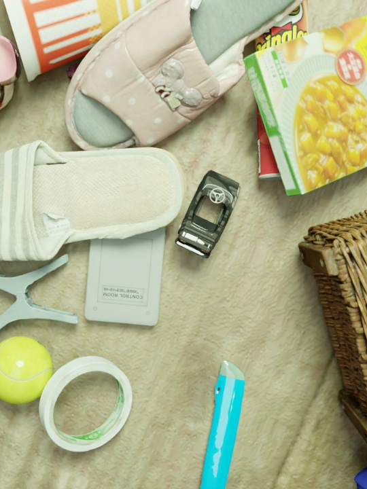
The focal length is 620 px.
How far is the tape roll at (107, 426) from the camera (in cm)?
61.1
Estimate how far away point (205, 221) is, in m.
0.583
